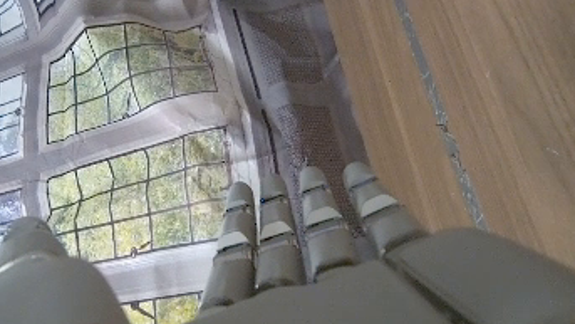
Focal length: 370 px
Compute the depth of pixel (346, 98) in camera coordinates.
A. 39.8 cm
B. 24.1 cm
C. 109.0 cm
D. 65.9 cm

D

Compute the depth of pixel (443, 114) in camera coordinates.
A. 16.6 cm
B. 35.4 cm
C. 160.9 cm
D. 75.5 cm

B

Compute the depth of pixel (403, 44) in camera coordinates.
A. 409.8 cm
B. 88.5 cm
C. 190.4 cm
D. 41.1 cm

D

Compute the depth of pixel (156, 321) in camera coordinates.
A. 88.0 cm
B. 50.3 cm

B

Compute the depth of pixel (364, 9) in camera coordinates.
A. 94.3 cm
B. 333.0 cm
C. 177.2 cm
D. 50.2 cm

D

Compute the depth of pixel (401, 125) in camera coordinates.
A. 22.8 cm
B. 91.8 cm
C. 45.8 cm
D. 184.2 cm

C

